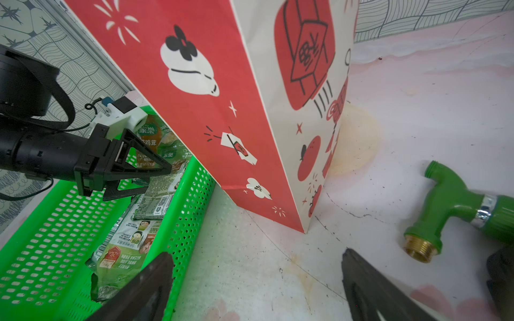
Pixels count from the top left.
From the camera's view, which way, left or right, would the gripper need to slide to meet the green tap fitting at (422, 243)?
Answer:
right
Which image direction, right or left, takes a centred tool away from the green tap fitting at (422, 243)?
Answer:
left
